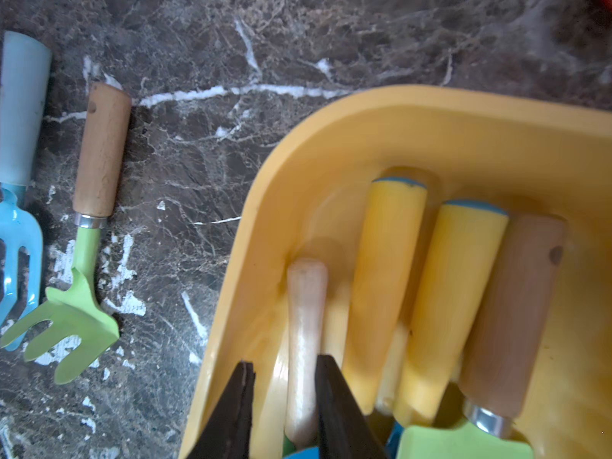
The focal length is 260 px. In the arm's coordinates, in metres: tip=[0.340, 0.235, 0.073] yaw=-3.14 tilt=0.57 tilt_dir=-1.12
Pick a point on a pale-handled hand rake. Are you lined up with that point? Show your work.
Pale-handled hand rake: pixel (306, 310)
Spot straight below the gripper: (308, 339)
Offset right in the image ≈ -0.001 m
Offset up in the image ≈ 0.014 m
Image right, in the arm's axes = (cos(yaw), sin(yaw)) = (cos(-3.14), sin(-3.14)) = (-1.000, -0.002)
Image up, in the arm's axes = (-sin(yaw), cos(yaw)) = (0.002, -1.000)
Move = offset right × image right + offset up × image up = -0.001 × (-1.000, -0.002) + 0.014 × (0.002, -1.000) = (0.001, -0.014) m
Target = tip + move = (0.340, 0.235) + (0.001, -0.014) = (0.341, 0.221) m
Distance to move = √(0.001² + (-0.014)²) = 0.014 m
Lined up (within 0.02 m)? 0.014 < 0.02, so yes
